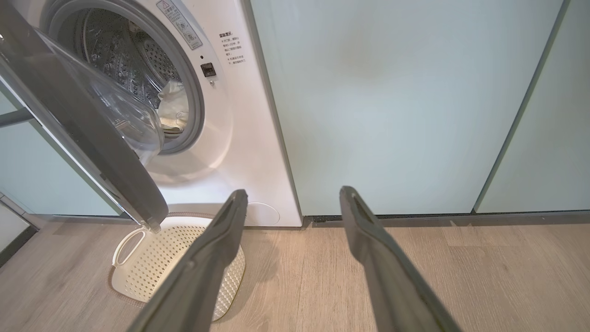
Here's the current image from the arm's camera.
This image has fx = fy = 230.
Query: Depth-wise, which is further back, the washing machine at (240, 152) or the clothes at (174, 111)?
Result: The clothes lies farther out.
Query: depth from camera for the surface at (191, 179)
Result: Somewhere near 22.5 in.
Query: Between the surface at (82, 52) and the surface at (251, 243), which is at greater depth?
Result: Farther: the surface at (251, 243)
Query: What is the range offset of the surface at (144, 255) behind the surface at (516, 54)?
Result: Roughly 10.9 in.
Query: I want to know how far the surface at (90, 53) is from the camera.
Result: It's about 20.3 in away.
